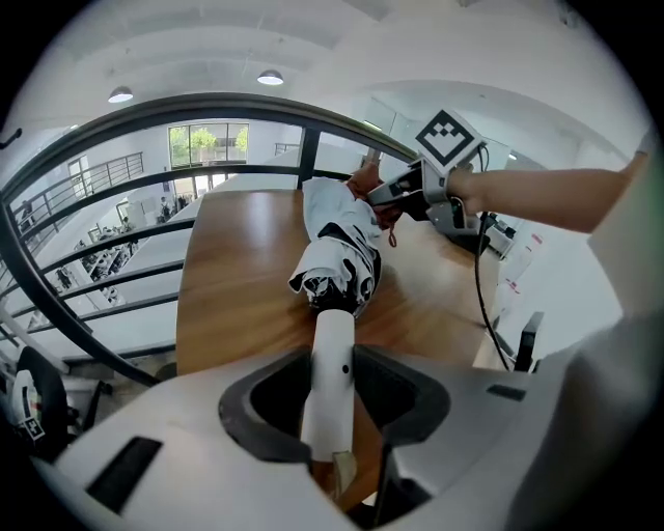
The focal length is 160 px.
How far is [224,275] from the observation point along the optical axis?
6.47 inches

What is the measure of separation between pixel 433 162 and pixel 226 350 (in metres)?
0.288

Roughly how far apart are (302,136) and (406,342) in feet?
2.199

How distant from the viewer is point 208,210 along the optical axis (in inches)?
10.95

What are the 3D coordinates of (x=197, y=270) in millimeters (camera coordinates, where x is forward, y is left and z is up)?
(159, 163, -3)

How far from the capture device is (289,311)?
5.96 inches

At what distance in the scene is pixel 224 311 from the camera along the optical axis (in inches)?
5.20

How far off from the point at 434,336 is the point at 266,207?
0.391 m

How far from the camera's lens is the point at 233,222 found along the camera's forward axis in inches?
10.10

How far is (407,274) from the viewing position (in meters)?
0.252

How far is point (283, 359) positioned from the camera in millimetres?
77

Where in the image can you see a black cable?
(477, 284)

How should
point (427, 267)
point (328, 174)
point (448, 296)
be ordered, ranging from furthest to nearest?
point (328, 174), point (427, 267), point (448, 296)

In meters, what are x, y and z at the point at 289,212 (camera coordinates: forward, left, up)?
(0.336, 0.093, 0.126)

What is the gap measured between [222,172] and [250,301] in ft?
1.683

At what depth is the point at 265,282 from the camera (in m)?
0.171

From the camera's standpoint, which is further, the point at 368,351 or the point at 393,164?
the point at 393,164

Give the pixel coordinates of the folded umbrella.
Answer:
(338, 258)

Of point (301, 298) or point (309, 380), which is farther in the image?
point (301, 298)
